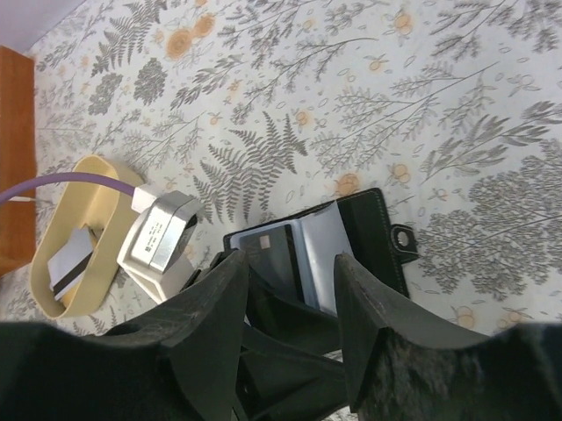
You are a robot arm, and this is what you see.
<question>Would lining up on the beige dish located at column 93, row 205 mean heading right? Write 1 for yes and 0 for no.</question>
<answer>0</answer>
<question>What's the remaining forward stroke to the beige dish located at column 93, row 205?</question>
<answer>Roughly 230 millimeters.</answer>
